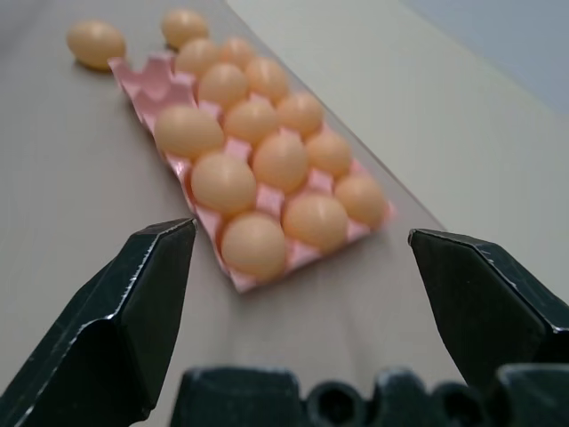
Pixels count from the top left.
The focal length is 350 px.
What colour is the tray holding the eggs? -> Pink.
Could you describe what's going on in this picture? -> A pink tray filled with light brown eggs sits on a pale grey surface, with a couple more eggs lying beyond its far end. Dark gripper jaws reach in from the lower left and right, and the view is slightly blurry.
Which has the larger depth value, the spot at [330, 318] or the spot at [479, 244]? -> The spot at [330, 318]
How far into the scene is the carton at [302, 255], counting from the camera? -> 20.9 centimeters
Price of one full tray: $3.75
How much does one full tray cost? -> $3.75
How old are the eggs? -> The photo can't tell their age.
